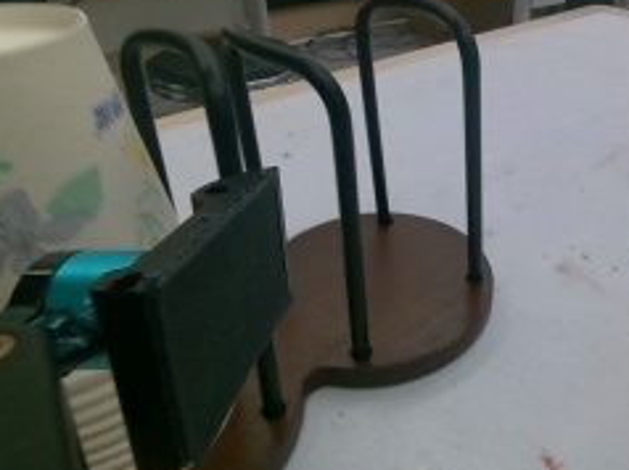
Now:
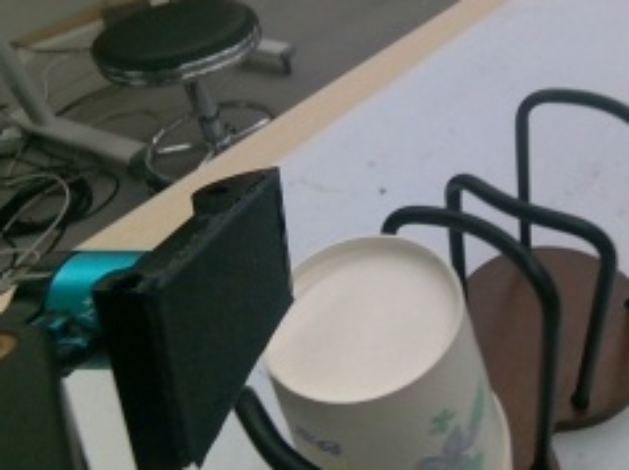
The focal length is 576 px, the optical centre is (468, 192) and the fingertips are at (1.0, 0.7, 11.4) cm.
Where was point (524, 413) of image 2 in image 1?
[292, 354]
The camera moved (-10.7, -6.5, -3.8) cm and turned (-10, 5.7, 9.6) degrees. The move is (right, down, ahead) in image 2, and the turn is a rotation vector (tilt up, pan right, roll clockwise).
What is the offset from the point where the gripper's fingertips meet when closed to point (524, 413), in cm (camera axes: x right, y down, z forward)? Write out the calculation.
In image 1: (292, 354)
Lens distortion: small
With the camera's turn undone = (292, 354) rotated by (10, -5.7, -9.6) degrees = (257, 285)
Disparity in x = 257 - 524 = -267 px
Pixels from centre = 257 - 468 = -211 px
Depth = (focal length * move right - pixels from centre * move ahead) / disparity = (576 * (-10.7) - (-211) * (-3.8)) / (-267) = (-6163.2 - 801.8) / (-267) = -6965 / (-267) = 26.1 cm
Right of the camera = (x - centre x) * depth / focal length = (524 - 468) * 26.1 / 576 = 2.5 cm
Down from the camera = (y - centre y) * depth / focal length = (413 - 192) * 26.1 / 576 = 10.0 cm
From the fingertips = (right, down, depth) - fingertips = (2.5, 10.0, 26.1) - (1.0, 0.7, 11.4) = (1.5, 9.3, 14.7) cm
If I closed now, would that point be between the fingertips? no
